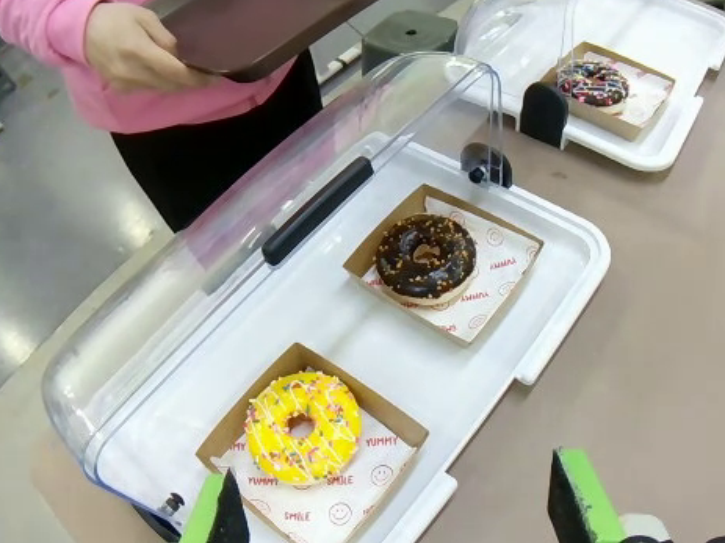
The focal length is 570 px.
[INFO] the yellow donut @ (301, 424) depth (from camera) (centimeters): 44.0
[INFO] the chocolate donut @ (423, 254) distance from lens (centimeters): 52.4
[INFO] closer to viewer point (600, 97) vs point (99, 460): point (99, 460)
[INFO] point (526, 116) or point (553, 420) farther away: point (526, 116)
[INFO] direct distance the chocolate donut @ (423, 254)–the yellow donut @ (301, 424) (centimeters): 19.3
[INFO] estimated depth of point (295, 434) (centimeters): 43.5
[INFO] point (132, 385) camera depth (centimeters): 31.9
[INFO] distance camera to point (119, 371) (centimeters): 31.5
